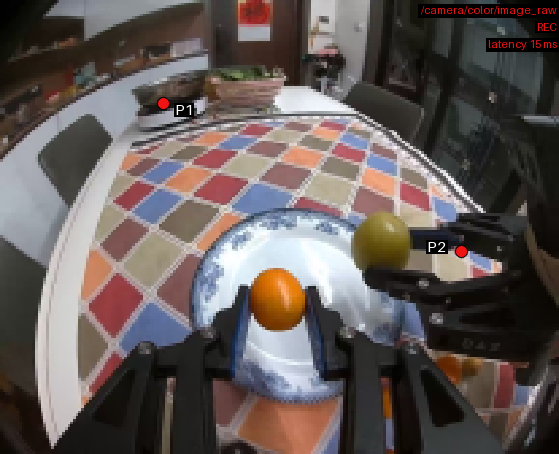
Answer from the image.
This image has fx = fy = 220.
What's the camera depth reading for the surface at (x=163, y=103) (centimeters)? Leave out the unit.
48.3
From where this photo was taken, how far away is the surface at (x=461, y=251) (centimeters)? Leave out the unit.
25.2
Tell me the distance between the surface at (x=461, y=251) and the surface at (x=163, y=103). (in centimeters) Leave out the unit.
79.9
